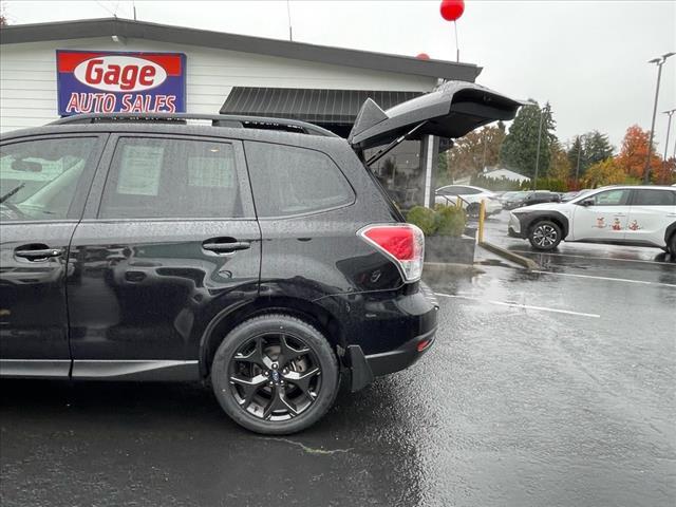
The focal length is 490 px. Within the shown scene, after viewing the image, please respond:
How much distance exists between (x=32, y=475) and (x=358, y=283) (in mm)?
1931

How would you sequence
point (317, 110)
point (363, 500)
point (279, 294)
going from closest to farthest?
1. point (363, 500)
2. point (279, 294)
3. point (317, 110)

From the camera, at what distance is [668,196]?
11617 mm

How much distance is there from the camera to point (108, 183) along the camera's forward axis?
2.93 meters

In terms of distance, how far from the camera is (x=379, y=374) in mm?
2967

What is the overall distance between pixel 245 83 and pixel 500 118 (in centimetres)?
891

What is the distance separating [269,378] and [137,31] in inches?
411

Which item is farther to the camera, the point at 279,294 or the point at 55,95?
the point at 55,95

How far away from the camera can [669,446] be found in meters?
2.97

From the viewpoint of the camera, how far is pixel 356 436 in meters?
2.95

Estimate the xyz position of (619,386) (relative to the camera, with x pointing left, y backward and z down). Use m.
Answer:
(-2.22, -3.89, 1.04)

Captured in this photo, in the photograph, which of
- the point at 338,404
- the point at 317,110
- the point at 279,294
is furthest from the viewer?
the point at 317,110

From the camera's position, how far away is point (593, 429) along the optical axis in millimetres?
3154

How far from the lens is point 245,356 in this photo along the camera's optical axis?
2.88 meters

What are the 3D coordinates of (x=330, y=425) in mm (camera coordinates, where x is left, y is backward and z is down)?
(49, -3078, 1070)

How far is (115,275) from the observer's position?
280 centimetres

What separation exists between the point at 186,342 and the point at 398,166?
9.00 metres

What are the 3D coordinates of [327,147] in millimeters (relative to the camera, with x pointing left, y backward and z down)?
(62, -3064, -659)

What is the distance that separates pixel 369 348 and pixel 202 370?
99 cm

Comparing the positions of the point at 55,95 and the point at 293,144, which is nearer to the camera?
the point at 293,144

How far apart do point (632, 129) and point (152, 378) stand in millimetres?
73476

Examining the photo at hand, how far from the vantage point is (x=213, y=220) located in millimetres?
2881

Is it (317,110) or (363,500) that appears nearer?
(363,500)
